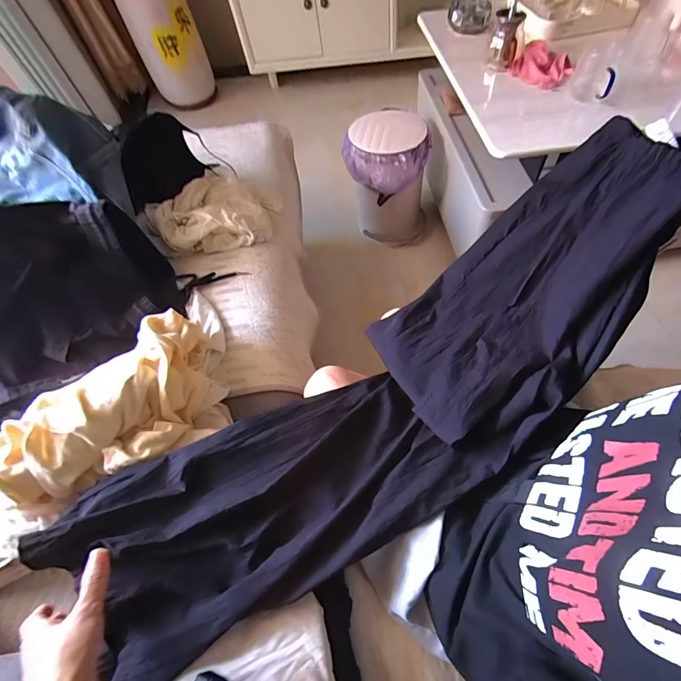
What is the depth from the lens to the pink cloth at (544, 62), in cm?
91.1
